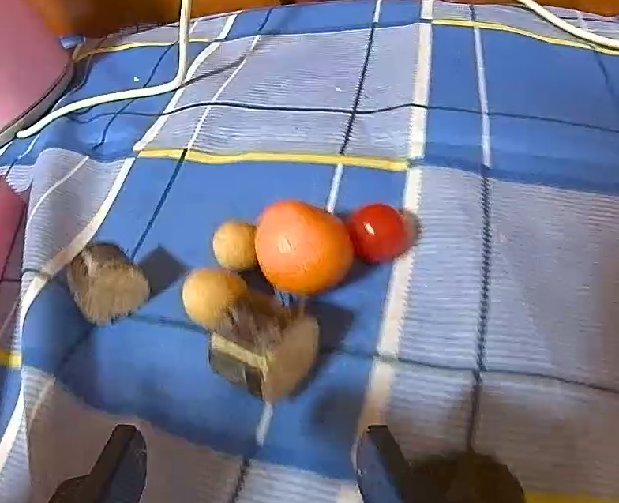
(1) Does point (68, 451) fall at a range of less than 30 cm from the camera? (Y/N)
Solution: Y
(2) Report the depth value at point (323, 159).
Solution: Roughly 26.0 cm.
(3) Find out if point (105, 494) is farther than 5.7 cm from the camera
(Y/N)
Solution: Y
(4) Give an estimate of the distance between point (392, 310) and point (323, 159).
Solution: Roughly 10.1 cm in a straight line.
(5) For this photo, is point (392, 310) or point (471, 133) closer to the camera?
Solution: Point (392, 310), I think.
